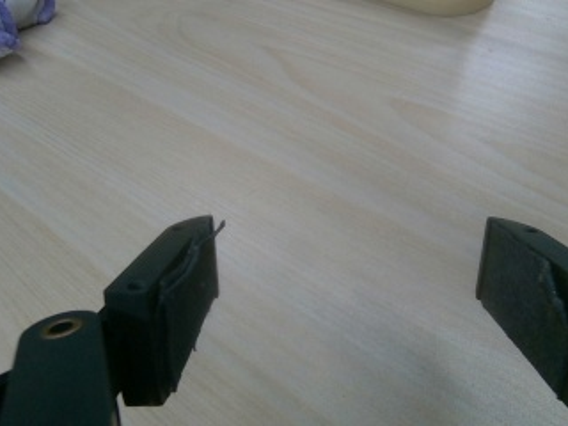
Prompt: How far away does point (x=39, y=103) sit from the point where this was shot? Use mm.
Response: Roughly 232 mm from the viewpoint.

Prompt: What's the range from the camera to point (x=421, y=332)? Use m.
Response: I'd say 0.133 m.

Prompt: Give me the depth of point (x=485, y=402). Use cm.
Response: About 11.8 cm from the camera.

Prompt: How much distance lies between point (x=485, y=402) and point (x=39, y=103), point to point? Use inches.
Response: It's about 10.4 in.

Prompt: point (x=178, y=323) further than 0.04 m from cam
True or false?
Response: true

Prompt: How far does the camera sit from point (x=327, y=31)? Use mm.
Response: Maybe 235 mm.

